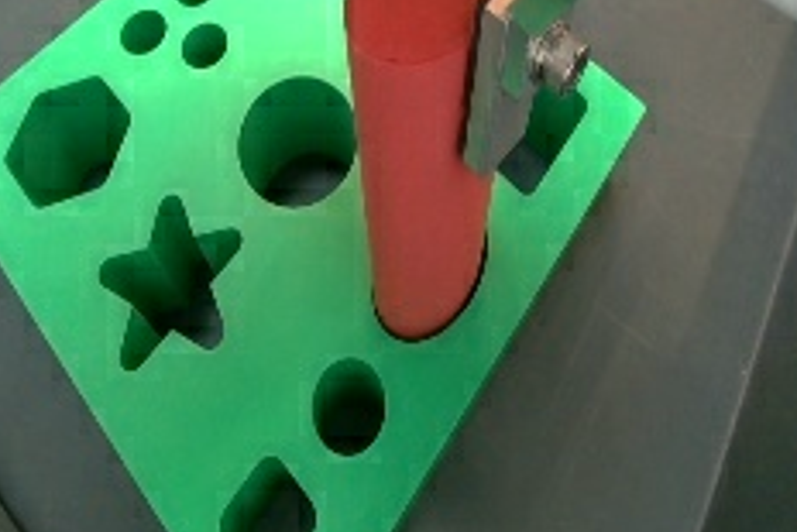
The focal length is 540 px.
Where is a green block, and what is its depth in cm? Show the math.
Position in the image: (132, 180)
Edge pixels: (43, 55), (475, 394)
Span in pixels = √((475 − 43)² + (394 − 55)²) = 549 px
Physical span ≈ 23.0 cm
Distance from the camera = focal length × physical span / span in pixels = 540 × 23.0 / 549 = 22.6 cm
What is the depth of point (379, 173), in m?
0.146
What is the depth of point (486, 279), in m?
0.216
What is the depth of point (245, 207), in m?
0.227
